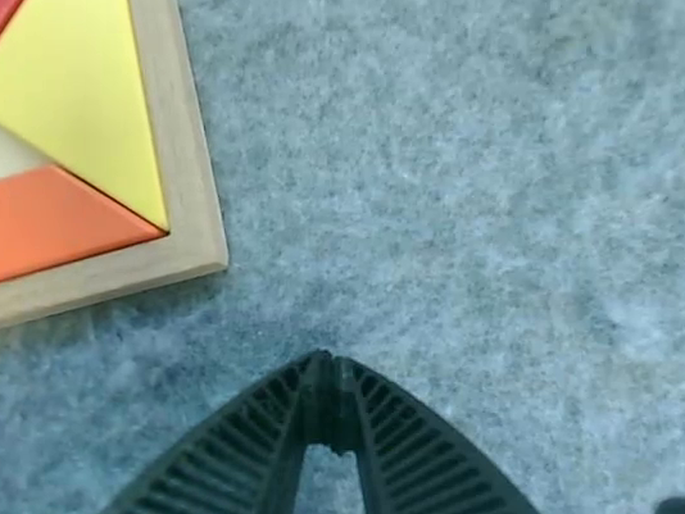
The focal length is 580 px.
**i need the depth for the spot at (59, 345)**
Around 15.0 centimeters.

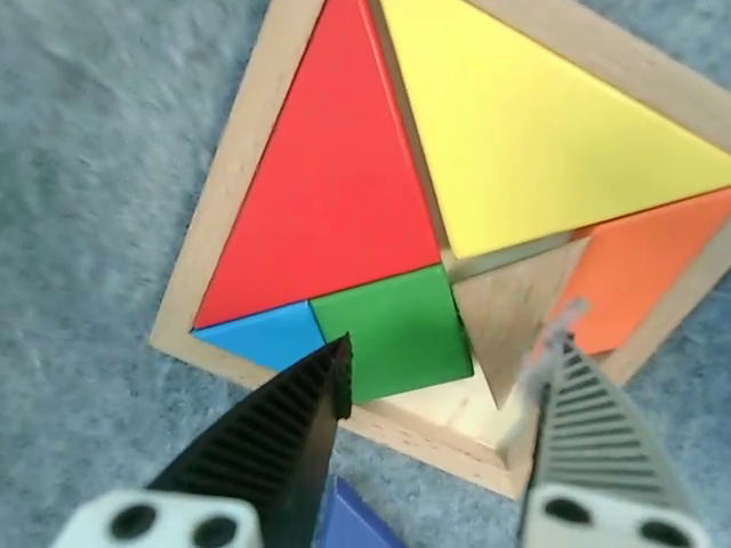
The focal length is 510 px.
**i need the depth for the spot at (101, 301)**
Around 14.9 centimeters.

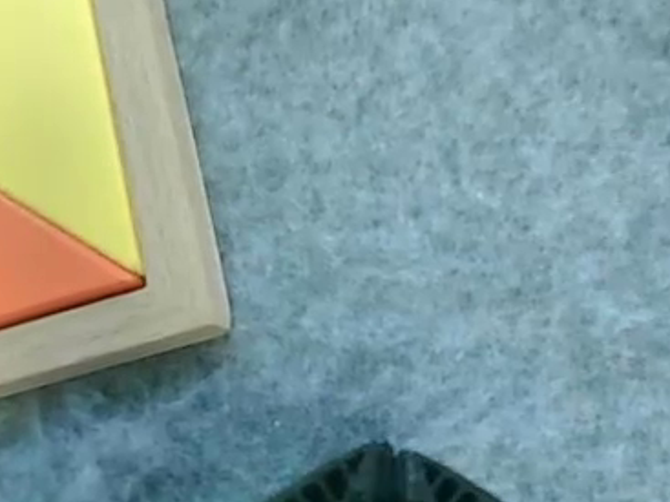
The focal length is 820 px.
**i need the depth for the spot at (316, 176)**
Around 15.0 centimeters.

